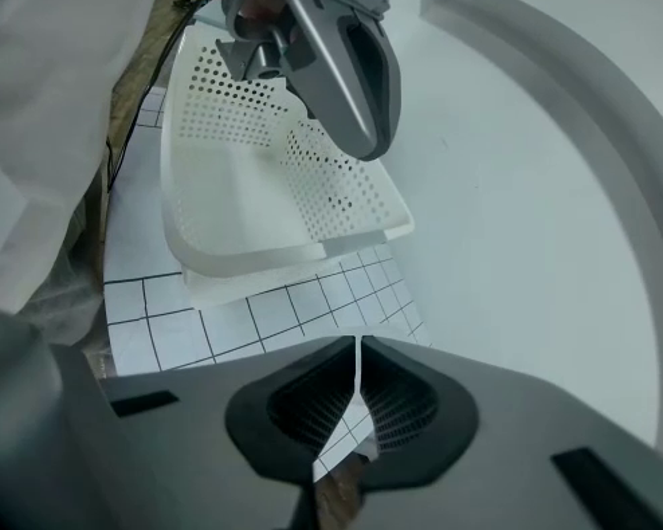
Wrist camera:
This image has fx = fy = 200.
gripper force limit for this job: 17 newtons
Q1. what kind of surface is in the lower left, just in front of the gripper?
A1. it's a white surface marked with dark grid lines.

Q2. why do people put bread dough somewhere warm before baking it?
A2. warmth helps the yeast work faster so the dough rises.

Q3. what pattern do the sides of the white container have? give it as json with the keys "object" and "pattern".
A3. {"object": "white container", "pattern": "rows of small round holes"}

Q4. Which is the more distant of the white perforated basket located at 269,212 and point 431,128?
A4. Point 431,128.

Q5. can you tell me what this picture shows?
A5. a wrist camera view looks past dark gripper jaws at an empty-looking white plastic basket, with another grey gripper-like device hanging over it and a curved white surface on the right.

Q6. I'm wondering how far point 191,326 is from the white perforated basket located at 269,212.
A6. 9.3 inches.

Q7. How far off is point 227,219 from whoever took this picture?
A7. 13.2 inches.

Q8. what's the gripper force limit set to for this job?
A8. the gripper force limit is set to 17 newtons.

